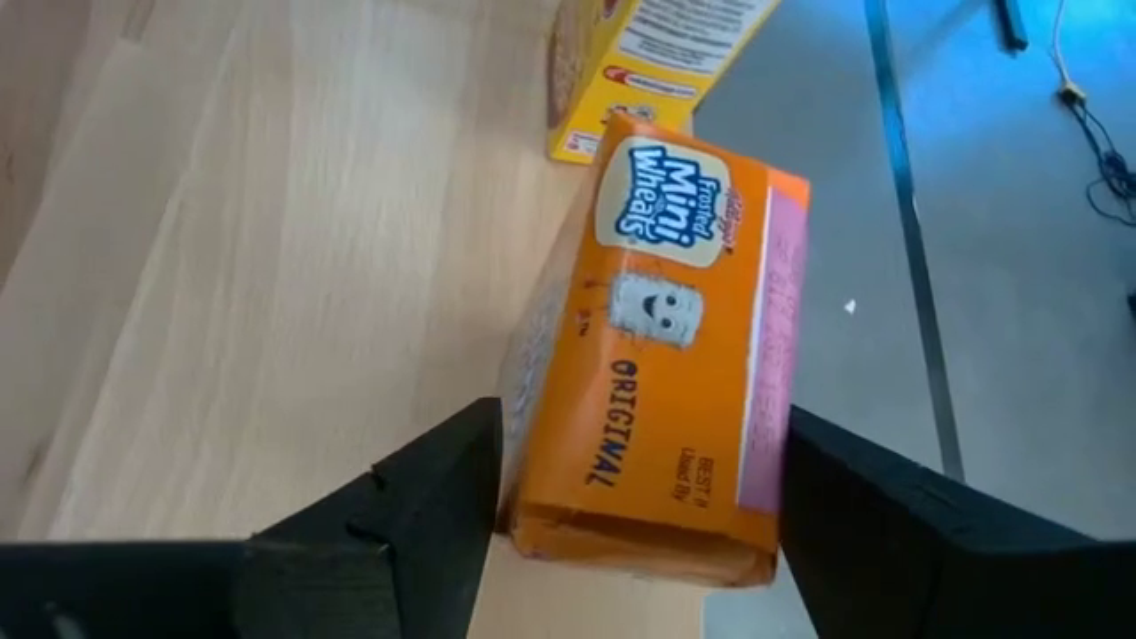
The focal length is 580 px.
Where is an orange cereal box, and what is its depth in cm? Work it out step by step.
Location: (666, 355)
Edges: (629, 570), (672, 129)
Size in the image = sqrt((672 - 629)^2 + (570 - 129)^2) = 443 px
True size ≈ 6.9 cm
Depth = focal length * true size / size in the image = 580 * 6.9 / 443 = 9.0 cm
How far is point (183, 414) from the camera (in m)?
0.17
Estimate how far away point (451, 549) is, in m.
0.08
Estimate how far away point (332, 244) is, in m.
0.20
